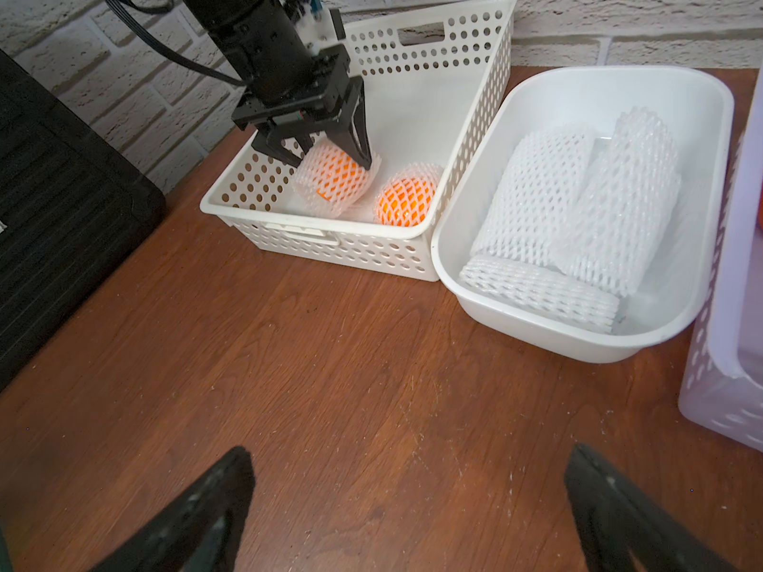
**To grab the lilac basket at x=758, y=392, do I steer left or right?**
Right.

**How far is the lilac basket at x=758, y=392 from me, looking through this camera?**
5.4 in from the camera.

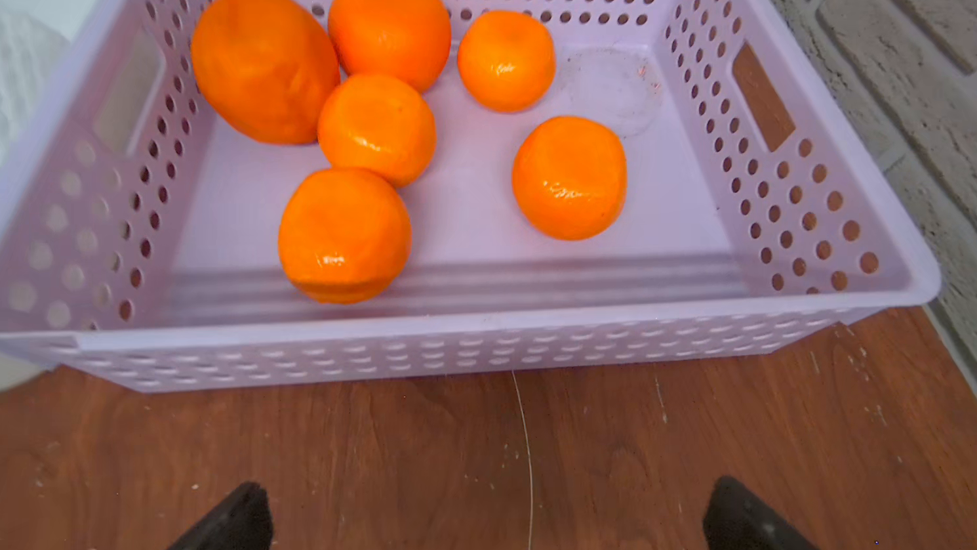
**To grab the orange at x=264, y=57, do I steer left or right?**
Left.

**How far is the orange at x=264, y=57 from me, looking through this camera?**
8.5 in from the camera.

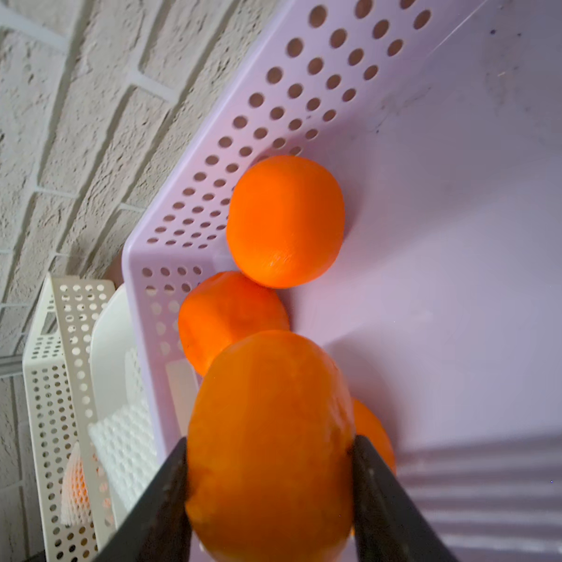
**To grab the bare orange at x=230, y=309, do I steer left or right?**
Left.

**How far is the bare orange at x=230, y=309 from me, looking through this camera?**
7.5 in from the camera.

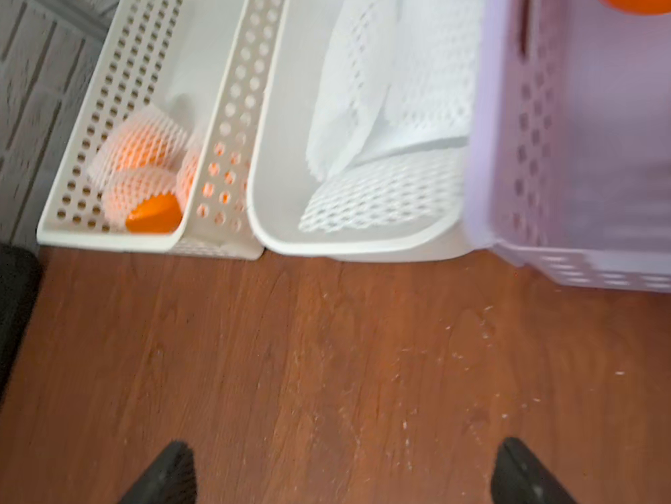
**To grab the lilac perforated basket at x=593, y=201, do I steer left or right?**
Right.

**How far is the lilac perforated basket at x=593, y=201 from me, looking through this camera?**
8.8 in from the camera.

